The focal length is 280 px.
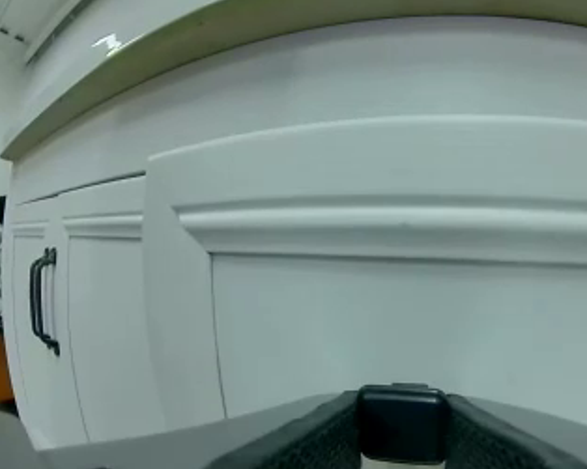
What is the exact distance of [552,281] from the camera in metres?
0.068

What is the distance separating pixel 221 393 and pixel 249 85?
7.18 inches

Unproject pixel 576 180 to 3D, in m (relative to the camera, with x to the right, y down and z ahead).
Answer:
(0.087, -0.020, 0.059)

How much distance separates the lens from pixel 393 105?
0.137m

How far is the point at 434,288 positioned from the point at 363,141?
0.196 ft

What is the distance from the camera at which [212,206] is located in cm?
13.5

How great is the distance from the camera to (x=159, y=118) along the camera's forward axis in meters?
0.228

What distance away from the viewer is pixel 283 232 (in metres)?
0.117

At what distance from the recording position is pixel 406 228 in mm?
91

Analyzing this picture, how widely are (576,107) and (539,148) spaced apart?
2.95 inches

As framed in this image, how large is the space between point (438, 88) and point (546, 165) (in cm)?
8.2

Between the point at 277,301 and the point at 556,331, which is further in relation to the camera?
the point at 277,301

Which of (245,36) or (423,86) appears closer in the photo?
(423,86)

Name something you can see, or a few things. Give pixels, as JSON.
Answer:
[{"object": "black handle", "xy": [43, 299]}]

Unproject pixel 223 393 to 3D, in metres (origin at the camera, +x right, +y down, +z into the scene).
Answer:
(-0.041, 0.081, 0.144)

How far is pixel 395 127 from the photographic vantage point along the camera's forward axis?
9.3cm

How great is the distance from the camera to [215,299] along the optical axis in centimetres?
14.1

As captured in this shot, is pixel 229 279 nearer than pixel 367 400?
No
